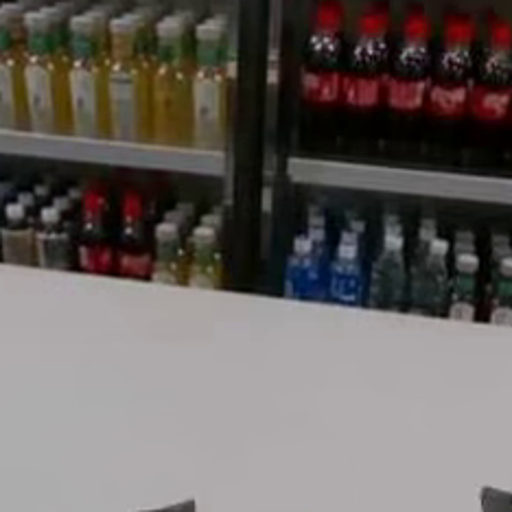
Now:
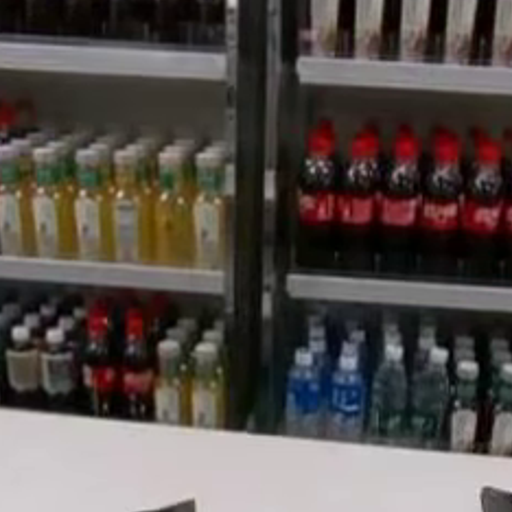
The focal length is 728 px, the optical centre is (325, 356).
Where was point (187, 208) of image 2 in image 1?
[186, 84]
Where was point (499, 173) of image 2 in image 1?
[511, 58]
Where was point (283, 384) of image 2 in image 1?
[281, 271]
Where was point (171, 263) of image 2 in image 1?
[170, 142]
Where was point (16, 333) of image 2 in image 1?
[10, 211]
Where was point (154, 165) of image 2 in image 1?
[152, 36]
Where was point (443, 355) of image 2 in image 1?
[442, 247]
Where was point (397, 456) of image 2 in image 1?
[398, 321]
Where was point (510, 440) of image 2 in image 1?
hidden
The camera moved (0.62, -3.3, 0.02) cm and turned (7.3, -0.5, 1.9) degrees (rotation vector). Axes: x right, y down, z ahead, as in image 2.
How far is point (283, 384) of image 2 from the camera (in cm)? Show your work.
Same point in image 1: (281, 271)
Lens distortion: small
Without the rotation = (281, 271) rotated by (-7.3, 0.5, -1.9) degrees = (286, 366)
Disparity in y = 366 - 384 = -18 px
Pixels from centre = 366 - 356 = 10 px
Depth = (focal length * move down - pixels from centre * move ahead) / disparity = (728 * (-3.3) - 10 * 0.02) / (-18) = (-2402.4 - 0.2) / (-18) = -2402.6 / (-18) = 133.5 cm
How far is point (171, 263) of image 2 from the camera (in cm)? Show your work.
Same point in image 1: (170, 142)
Lens distortion: small
Without the rotation = (170, 142) rotated by (-7.3, 0.5, -1.9) degrees = (176, 245)
Disparity in y = 245 - 263 = -18 px
Pixels from centre = 245 - 356 = -111 px
Depth = (focal length * move down - pixels from centre * move ahead) / disparity = (728 * (-3.3) - (-111) * 0.02) / (-18) = (-2402.4 - (-2.22)) / (-18) = -2400.18 / (-18) = 133.3 cm
